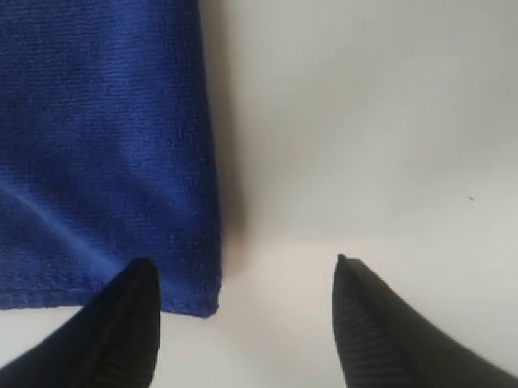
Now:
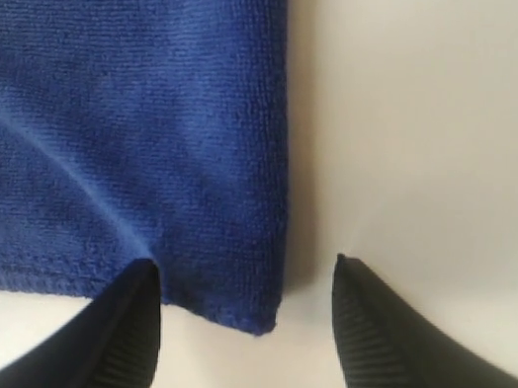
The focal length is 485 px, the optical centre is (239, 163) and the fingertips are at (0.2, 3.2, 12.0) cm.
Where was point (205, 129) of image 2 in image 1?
[143, 153]
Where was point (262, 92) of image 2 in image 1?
[189, 119]
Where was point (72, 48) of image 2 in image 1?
[11, 89]
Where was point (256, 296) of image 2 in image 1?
[201, 287]
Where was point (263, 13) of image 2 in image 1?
[184, 54]
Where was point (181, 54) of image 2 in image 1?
[115, 90]
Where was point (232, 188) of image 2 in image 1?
[172, 199]
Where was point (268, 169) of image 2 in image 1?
[201, 181]
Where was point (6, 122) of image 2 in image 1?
out of view
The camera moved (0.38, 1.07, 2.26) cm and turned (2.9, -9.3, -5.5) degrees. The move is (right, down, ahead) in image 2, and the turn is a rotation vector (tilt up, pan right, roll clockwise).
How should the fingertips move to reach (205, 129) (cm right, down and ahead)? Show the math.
Same point in image 1: (143, 153)
Lens distortion: small
With the camera's turn undone = (143, 153) rotated by (-2.9, 9.3, 5.5) degrees = (223, 172)
Shift in y = 172 - 129 = 43 px
Pixels from centre = 172 - 163 = 9 px
Depth = (focal length * move down - pixels from centre * move ahead) / shift = (485 * 1.07 - 9 * 2.26) / 43 = (518.95 - 20.34) / 43 = 498.61 / 43 = 11.6 cm
Right of the camera = (x - centre x) * depth / focal length = (205 - 239) * 11.6 / 485 = -0.8 cm
Down from the camera = (y - centre y) * depth / focal length = (129 - 163) * 11.6 / 485 = -0.8 cm
Offset = (right, down, depth) - fingertips = (-0.8, -0.8, 11.6) - (0.2, 3.2, 12.0) = (-1.0, -4.0, -0.4) cm
Between the fingers? no
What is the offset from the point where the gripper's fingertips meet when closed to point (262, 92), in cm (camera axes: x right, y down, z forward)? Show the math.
Same point in image 1: (189, 119)
Lens distortion: small
With the camera's turn undone = (189, 119) rotated by (-2.9, 9.3, 5.5) degrees = (271, 143)
Shift in y = 143 - 92 = 51 px
Pixels from centre = 143 - 163 = -20 px
Depth = (focal length * move down - pixels from centre * move ahead) / shift = (485 * 1.07 - (-20) * 2.26) / 51 = (518.95 - (-45.2)) / 51 = 564.15 / 51 = 11.1 cm
Right of the camera = (x - centre x) * depth / focal length = (262 - 239) * 11.1 / 485 = 0.5 cm
Down from the camera = (y - centre y) * depth / focal length = (92 - 163) * 11.1 / 485 = -1.6 cm
Offset = (right, down, depth) - fingertips = (0.5, -1.6, 11.1) - (0.2, 3.2, 12.0) = (0.3, -4.8, -0.9) cm
Between the fingers? no
